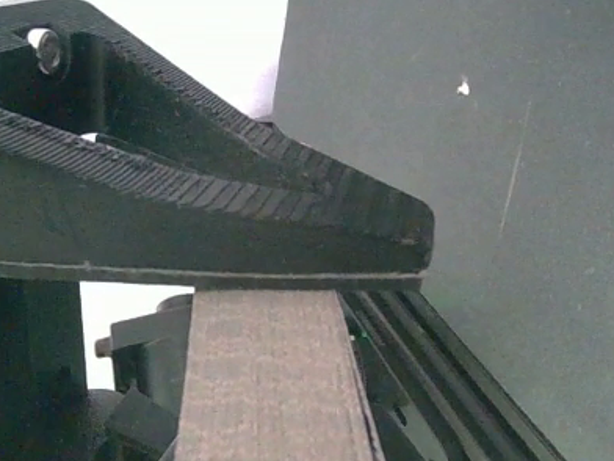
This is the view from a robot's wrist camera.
Is it pixel column 138, row 41 or pixel column 259, row 209 that's closer to the camera? Reply in plain English. -> Pixel column 259, row 209 is nearer.
Is it pixel column 605, row 90 or pixel column 3, row 403 that's closer to the camera? Reply in plain English. -> Pixel column 3, row 403 is nearer.
Is it pixel column 379, row 320 or pixel column 315, row 392 that's closer to the camera? Reply in plain English. -> Pixel column 315, row 392 is nearer.
Tell me the distance from the viewpoint to pixel column 71, row 446. Use cm. A rough figure will do. Reply in plain English. -> Looks like 13 cm.
